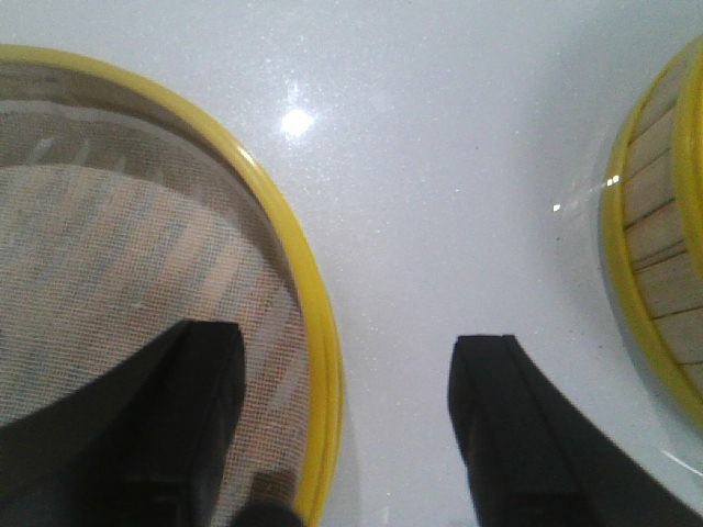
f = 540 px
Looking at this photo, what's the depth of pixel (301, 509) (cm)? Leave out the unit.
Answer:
14.7
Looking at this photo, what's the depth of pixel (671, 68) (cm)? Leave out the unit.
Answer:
21.4
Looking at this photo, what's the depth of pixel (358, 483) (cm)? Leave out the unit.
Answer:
20.0
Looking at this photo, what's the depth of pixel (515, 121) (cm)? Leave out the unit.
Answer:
24.2
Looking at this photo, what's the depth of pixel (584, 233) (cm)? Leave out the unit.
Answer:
22.8
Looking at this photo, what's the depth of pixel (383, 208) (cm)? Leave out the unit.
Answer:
23.0
